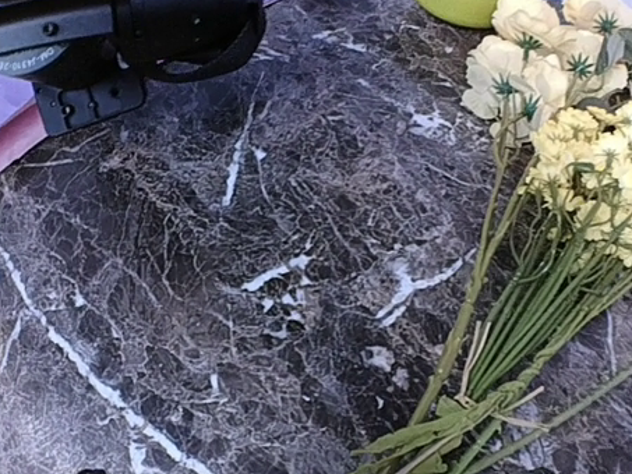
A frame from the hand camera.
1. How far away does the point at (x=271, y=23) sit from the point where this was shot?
about 36.1 centimetres
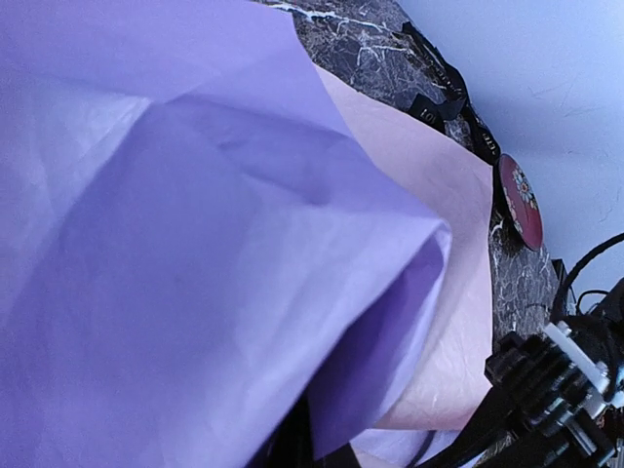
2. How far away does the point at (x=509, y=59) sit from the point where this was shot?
about 46.3 centimetres
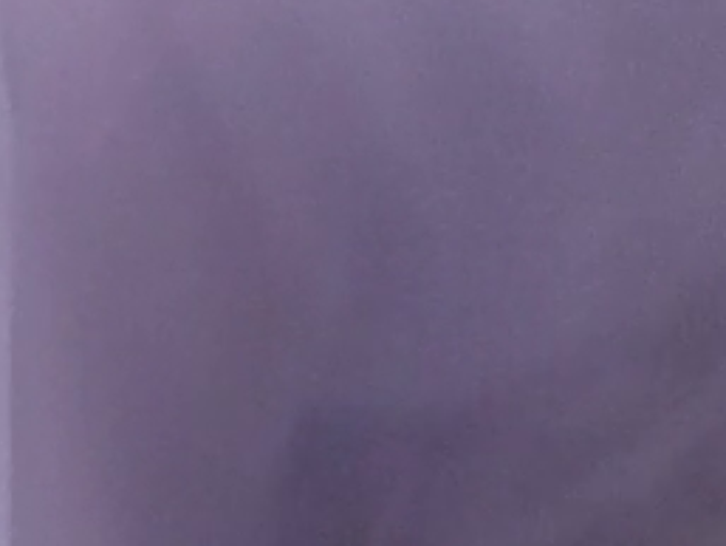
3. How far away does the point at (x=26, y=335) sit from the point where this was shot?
about 9.1 centimetres
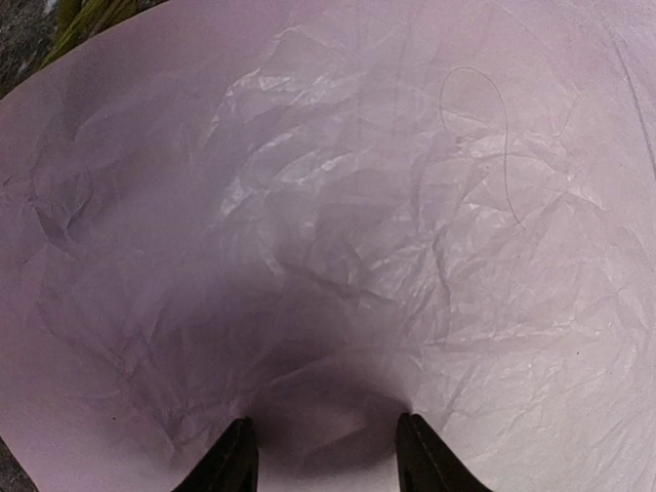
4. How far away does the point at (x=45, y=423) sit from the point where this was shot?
about 10.2 centimetres
